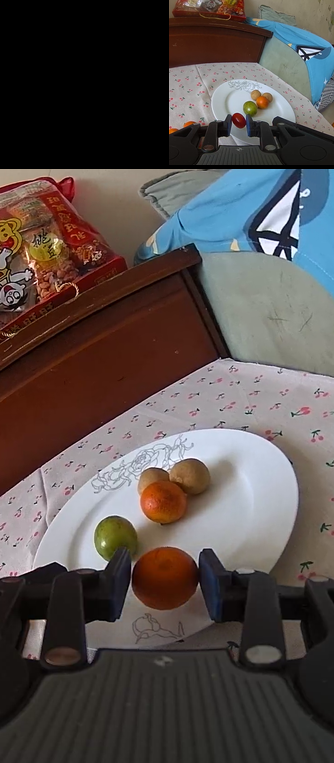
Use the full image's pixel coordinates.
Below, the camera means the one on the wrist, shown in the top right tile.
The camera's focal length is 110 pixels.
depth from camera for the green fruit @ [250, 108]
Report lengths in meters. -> Roughly 0.204 meters.
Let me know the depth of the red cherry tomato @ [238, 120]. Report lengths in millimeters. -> Maybe 137 millimeters.
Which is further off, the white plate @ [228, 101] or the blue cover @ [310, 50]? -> I'd go with the blue cover.
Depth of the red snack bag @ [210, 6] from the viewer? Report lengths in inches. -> It's roughly 14.8 inches from the lens.
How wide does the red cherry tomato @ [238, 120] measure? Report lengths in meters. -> Around 0.017 meters, I'd say.
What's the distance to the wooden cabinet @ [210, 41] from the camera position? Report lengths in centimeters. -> 33.1 centimeters or so.
